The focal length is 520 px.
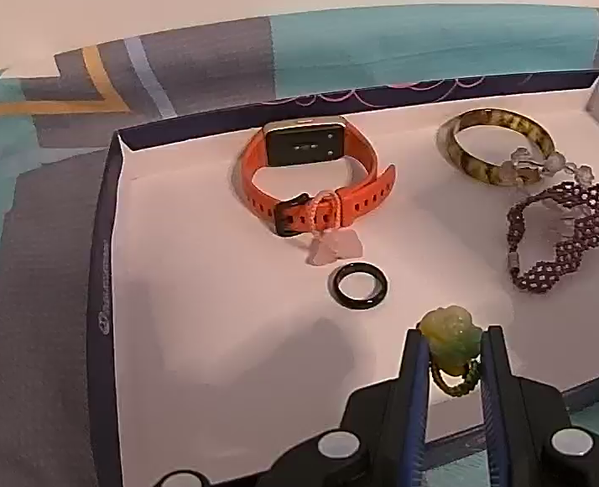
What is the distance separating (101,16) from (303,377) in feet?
0.827

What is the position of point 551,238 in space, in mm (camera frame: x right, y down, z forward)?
(113, -1, 214)

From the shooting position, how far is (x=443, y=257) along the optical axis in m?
0.220

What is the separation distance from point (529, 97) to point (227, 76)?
0.189 metres

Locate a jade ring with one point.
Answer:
[449,335]

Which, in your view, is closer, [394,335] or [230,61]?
[394,335]

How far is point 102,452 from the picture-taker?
142 mm

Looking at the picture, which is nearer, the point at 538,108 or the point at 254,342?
the point at 254,342

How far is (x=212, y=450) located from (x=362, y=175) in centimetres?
15.3

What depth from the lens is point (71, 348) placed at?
201mm

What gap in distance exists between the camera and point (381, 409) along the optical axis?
3.69 inches

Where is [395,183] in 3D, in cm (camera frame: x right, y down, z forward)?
(4.8, -3.0, 25.3)

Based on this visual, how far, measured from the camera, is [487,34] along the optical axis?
322 mm

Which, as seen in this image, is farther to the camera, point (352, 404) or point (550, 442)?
point (352, 404)

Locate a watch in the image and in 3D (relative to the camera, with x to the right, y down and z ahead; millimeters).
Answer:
(312, 175), at (6, -34, 261)

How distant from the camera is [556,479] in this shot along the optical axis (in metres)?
0.068

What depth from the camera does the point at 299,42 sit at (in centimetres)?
30.8

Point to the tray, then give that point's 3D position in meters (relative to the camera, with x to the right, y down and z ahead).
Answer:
(110, 310), at (-0.074, 0.025, 0.188)

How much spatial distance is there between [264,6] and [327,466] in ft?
0.972

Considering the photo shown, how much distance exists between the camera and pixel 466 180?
0.252m
